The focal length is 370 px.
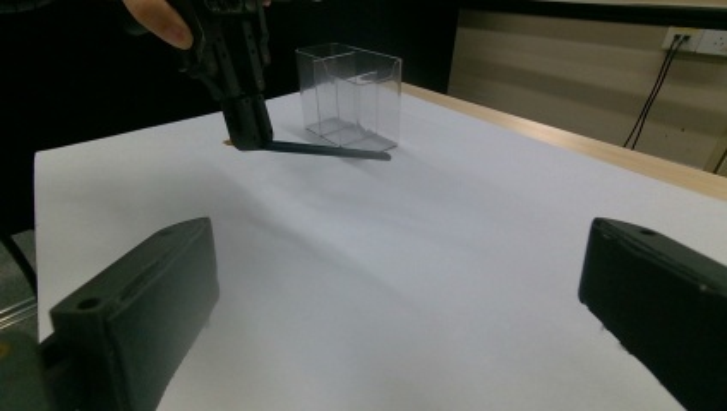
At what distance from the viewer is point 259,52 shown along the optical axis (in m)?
0.275

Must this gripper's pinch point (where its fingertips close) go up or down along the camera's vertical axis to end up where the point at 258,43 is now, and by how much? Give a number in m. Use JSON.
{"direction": "up", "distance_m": 0.125}

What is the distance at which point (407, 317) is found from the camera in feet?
0.784

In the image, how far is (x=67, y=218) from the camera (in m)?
0.345

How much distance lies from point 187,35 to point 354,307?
0.663 feet

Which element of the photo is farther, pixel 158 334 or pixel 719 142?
pixel 719 142

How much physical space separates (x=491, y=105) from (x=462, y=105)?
108.5cm

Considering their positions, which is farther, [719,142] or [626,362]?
[719,142]

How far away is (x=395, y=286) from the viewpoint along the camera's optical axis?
26.1cm

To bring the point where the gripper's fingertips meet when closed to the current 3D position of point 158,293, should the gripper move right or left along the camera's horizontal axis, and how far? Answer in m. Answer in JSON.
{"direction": "left", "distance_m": 0.045}

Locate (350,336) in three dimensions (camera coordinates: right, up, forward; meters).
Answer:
(-0.007, -0.081, 0.228)

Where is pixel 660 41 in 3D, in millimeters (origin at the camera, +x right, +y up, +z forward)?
(907, 495, 1125)

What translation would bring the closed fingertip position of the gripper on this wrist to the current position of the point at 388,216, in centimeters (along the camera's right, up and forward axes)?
(1.4, -0.4, 21.8)

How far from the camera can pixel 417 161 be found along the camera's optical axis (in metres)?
0.412

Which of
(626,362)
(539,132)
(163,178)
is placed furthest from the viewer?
(539,132)

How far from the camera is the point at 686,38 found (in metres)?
1.092

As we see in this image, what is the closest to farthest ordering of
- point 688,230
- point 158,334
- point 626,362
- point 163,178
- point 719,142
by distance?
point 158,334 < point 626,362 < point 688,230 < point 163,178 < point 719,142

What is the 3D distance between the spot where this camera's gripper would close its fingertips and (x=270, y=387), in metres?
0.143

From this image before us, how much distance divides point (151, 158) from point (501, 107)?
1428 mm

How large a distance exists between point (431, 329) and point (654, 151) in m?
1.457

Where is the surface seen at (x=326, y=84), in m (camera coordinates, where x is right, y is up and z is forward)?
(-0.040, 0.134, 0.417)

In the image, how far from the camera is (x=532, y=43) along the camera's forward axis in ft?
4.473

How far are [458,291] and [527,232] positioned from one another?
9.4cm

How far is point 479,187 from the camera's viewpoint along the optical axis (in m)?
0.366

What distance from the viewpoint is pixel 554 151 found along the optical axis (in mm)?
422

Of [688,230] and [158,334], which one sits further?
[688,230]

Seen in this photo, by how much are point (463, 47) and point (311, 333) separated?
61.95 inches
